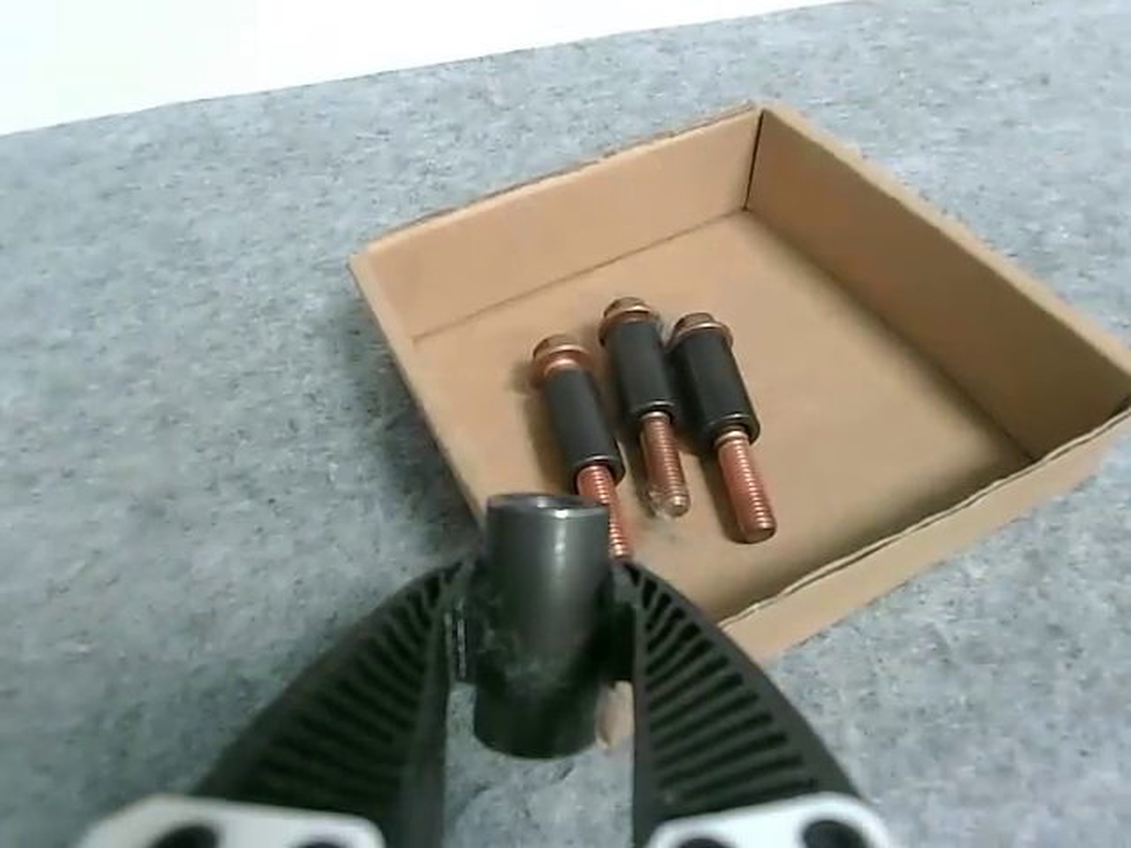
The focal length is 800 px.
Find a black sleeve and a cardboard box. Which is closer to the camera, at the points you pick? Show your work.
Black sleeve: at (536, 608), depth ≈ 10.8 cm
Cardboard box: at (918, 292), depth ≈ 24.4 cm
Comparison: 10.8 < 24.4
Closer: black sleeve
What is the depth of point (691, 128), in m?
0.275
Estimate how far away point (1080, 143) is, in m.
0.325
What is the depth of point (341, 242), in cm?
30.9
